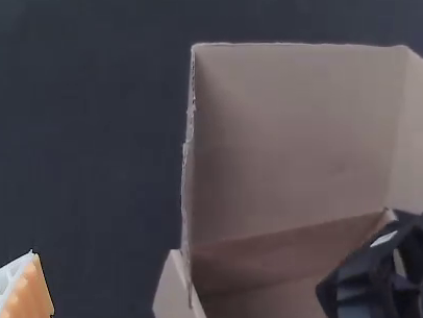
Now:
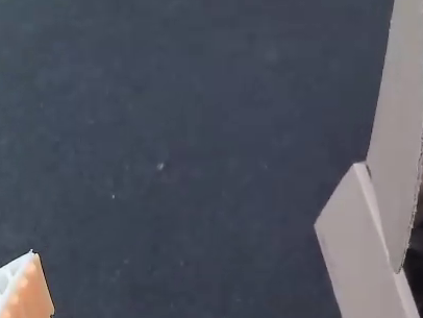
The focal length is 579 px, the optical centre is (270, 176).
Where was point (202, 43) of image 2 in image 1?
[64, 159]
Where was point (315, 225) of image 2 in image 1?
[153, 308]
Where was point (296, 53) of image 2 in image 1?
[139, 169]
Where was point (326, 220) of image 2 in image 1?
[159, 299]
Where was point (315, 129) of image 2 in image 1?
[153, 231]
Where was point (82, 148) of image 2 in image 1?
out of view
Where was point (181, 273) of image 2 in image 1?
out of view
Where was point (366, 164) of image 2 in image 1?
[180, 248]
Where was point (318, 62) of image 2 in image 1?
[157, 175]
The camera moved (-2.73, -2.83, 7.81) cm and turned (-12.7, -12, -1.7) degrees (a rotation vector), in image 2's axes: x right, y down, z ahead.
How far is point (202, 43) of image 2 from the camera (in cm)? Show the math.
Same point in image 1: (64, 159)
Lens distortion: too large to triangulate
Depth ≈ 40.0 cm
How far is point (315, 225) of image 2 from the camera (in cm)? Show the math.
Same point in image 1: (153, 308)
Lens distortion: too large to triangulate
Depth ≈ 34.7 cm
